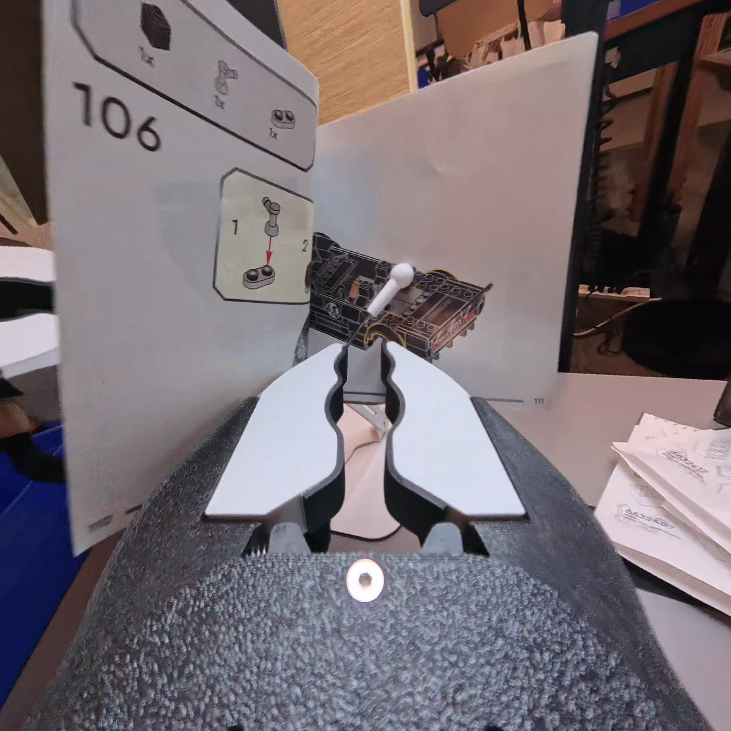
Q1. Say the depth of the surface at <704, 139>.
Options: 143.9 cm | 213.2 cm
A1. 213.2 cm

Q2. Say the depth of the surface at <90, 115>.
Options: 6.1 cm | 3.0 cm
A2. 6.1 cm

Q3. Say the depth of the surface at <280, 239>.
Options: 6.5 cm | 11.3 cm | 19.8 cm
A3. 11.3 cm

Q4. Say the depth of the surface at <434, 475>.
Options: 26.0 cm | 13.6 cm | 7.1 cm
A4. 7.1 cm

Q5. Say the depth of the surface at <509, 510>.
Options: 11.7 cm | 6.4 cm
A5. 6.4 cm

Q6. Say the depth of the surface at <52, 412>.
Options: 13.8 cm | 29.5 cm
A6. 13.8 cm

